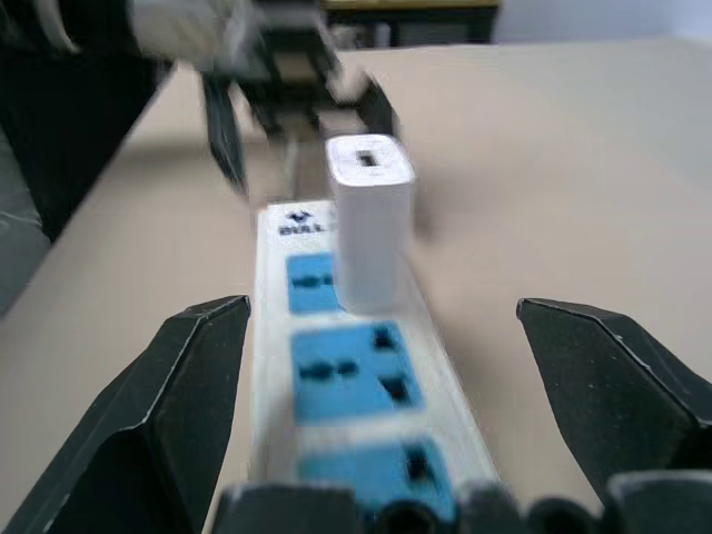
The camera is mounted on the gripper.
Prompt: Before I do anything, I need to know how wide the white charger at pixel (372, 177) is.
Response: 0.023m.

